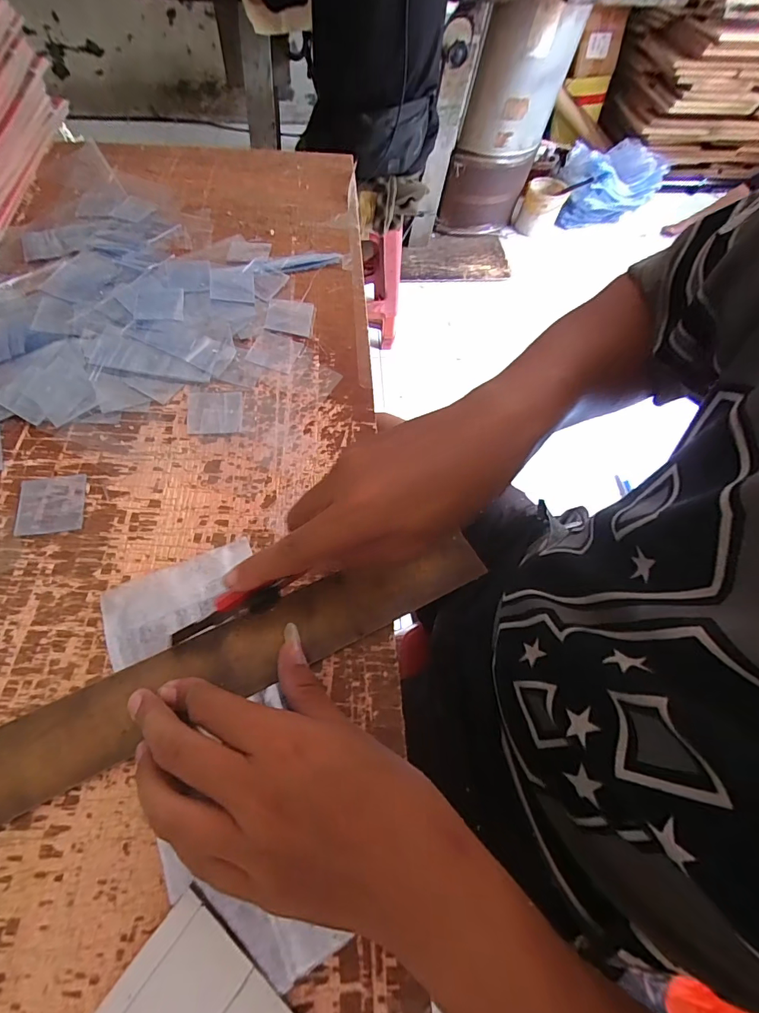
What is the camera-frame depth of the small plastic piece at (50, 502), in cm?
32.1
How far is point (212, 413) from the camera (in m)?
0.373
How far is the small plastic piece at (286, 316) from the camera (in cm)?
44.1
